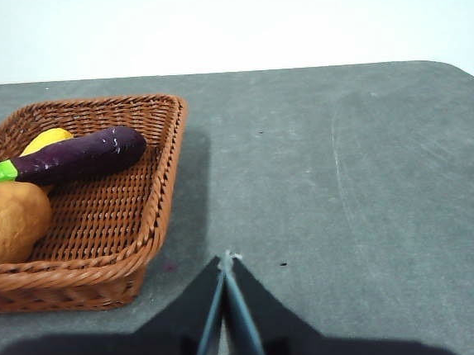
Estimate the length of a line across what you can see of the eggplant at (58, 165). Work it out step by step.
Physical span ≈ 3.5 cm
Endpoints: (53, 144), (63, 182)
Span in the image = √((63 - 53)² + (182 - 144)²) = 39 px
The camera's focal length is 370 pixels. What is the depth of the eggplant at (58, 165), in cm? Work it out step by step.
Distance from the camera = focal length · physical span / span in the image = 370 · 3.5 / 39 = 33.2 cm
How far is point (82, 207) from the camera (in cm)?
35.0
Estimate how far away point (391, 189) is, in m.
0.373
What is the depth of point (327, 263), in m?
0.293
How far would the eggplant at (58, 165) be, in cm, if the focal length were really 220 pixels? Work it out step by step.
Distance from the camera = focal length · physical span / span in the image = 220 · 3.5 / 39 = 19.7 cm
